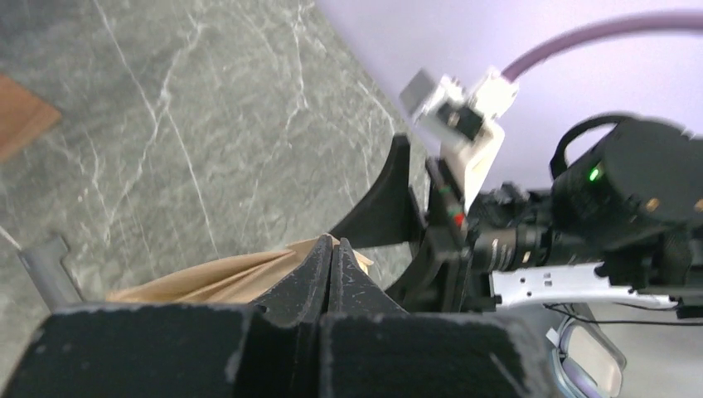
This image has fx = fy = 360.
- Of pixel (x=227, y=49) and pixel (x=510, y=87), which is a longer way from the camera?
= pixel (x=227, y=49)
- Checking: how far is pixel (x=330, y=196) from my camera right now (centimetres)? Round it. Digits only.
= 58
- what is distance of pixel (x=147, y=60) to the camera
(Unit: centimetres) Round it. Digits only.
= 49
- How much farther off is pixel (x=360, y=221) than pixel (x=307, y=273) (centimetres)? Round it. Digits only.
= 20
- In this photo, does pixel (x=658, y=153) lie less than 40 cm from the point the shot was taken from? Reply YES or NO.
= YES
